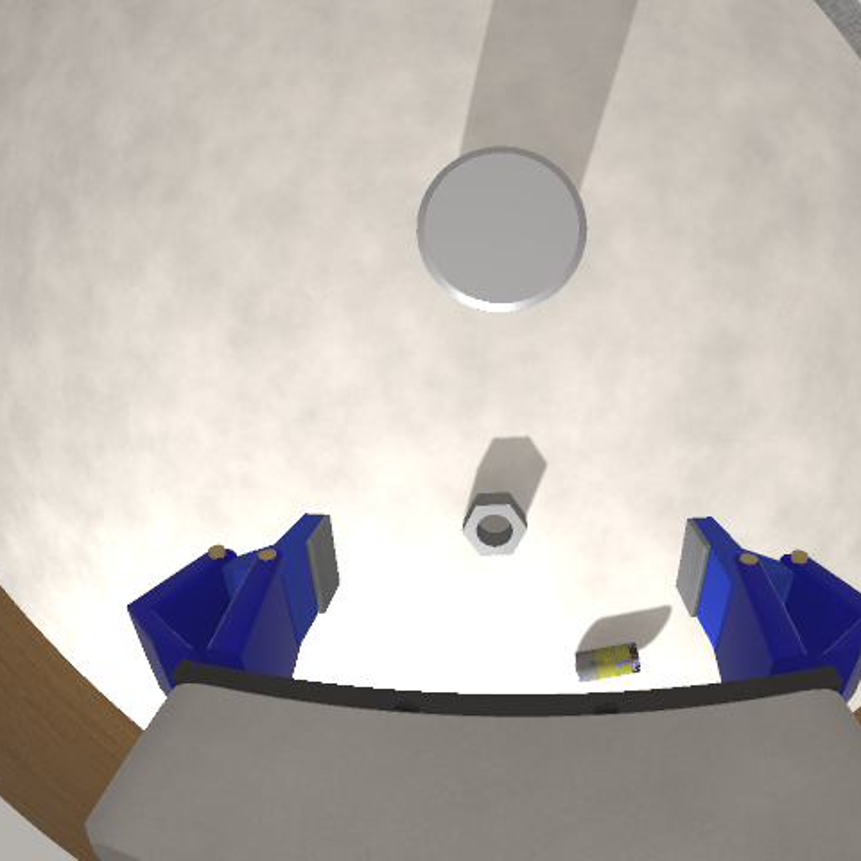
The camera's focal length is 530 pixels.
What's the distance between the gripper's fingertips and the battery located at column 607, row 662, in cm? Roughly is fine. -> My estimate: 29cm.
Before grasping the nut located at column 488, row 539, should you move the gripper right? Reply YES or NO. -> NO
Where is the can located at column 501, row 228 relative to my fingertips, in my own frame, in cm? Roughly is fine. -> Looks like 0cm left, 10cm up and 10cm forward.
Which way to the spot at pixel column 569, row 585 from the tool tip, left or right? -> Hmm, right.
Is the target, the spot at pixel column 549, row 526, left or right of where the fingers are? -> Hmm, right.
